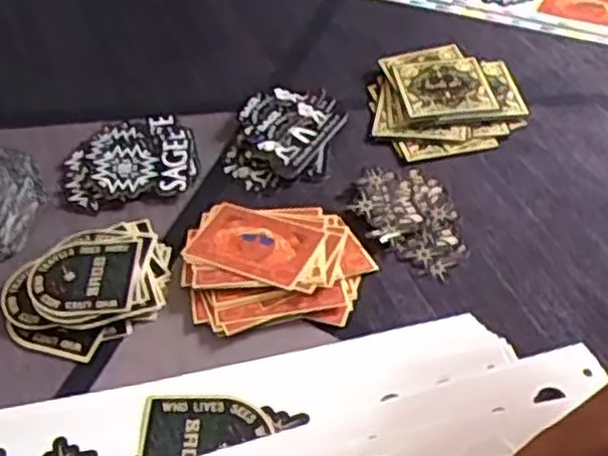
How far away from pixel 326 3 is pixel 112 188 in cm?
28.9

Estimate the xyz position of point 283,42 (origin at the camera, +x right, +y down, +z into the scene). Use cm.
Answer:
(-1.8, -16.1, 67.3)

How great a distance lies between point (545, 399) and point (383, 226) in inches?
6.05

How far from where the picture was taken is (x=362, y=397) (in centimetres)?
39.7

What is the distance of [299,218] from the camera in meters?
0.505

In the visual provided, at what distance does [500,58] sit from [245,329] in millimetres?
318

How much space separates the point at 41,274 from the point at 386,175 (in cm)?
23.8

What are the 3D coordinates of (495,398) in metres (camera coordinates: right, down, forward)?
(0.097, 0.086, 0.396)

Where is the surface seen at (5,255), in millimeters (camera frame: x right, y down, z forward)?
(-197, 18, 503)

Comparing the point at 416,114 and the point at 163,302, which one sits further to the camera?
the point at 416,114

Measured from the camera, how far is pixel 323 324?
456 millimetres

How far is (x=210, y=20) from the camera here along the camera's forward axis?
70.7 centimetres

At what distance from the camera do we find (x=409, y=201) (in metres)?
0.520

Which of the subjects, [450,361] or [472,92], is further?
[472,92]

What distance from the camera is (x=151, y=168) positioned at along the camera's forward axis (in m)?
0.546

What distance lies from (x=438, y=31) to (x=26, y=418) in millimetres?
453

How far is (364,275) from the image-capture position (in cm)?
47.9

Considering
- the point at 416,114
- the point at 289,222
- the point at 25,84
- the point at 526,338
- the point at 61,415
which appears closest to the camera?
the point at 61,415

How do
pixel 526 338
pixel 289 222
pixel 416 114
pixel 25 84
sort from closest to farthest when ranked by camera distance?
1. pixel 526 338
2. pixel 289 222
3. pixel 416 114
4. pixel 25 84

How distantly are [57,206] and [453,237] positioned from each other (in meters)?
0.272

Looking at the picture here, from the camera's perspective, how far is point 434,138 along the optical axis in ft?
1.844

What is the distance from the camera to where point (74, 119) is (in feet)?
2.057
